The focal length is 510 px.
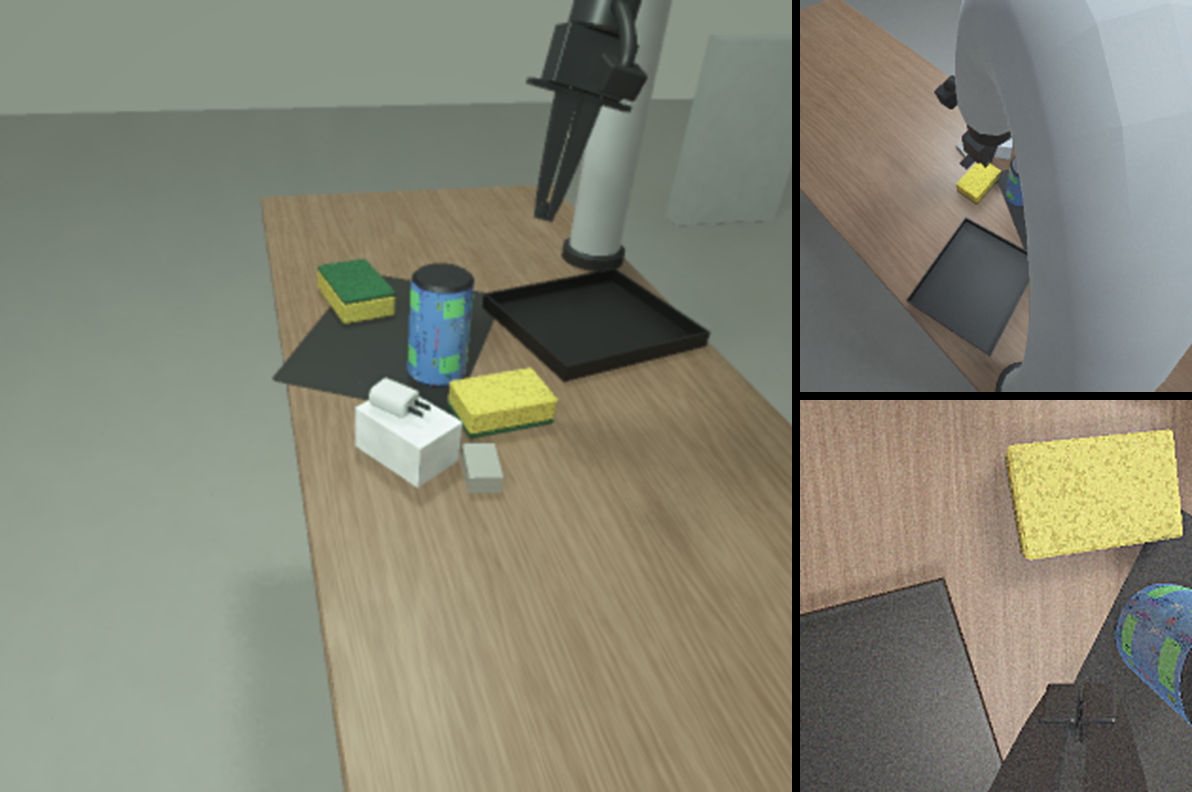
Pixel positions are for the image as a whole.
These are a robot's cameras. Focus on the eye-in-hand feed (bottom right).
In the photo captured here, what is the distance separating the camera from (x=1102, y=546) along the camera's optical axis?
0.288 m

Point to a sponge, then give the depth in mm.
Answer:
(1094, 493), 284 mm

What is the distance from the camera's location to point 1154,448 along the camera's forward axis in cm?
28.1

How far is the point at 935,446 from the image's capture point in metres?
0.311

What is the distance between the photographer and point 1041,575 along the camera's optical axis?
0.322 meters

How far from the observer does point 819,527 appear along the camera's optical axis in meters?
0.315

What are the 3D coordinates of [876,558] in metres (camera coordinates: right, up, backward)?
(-0.065, 0.022, -0.318)

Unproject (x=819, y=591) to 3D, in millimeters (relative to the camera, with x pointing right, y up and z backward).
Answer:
(-95, 2, -320)

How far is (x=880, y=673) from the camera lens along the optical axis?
32.4 centimetres

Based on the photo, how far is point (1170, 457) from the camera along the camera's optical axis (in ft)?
0.924

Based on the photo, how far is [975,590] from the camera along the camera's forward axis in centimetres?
32.2
